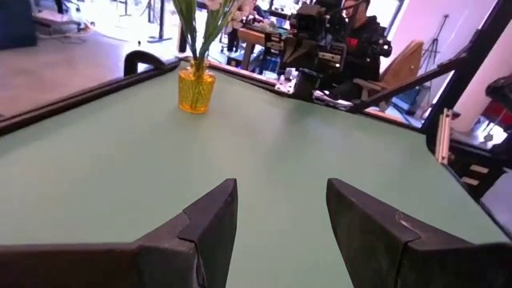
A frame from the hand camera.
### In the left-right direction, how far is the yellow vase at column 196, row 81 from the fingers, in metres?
0.129 to the left

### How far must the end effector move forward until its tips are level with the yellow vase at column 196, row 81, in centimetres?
40.5

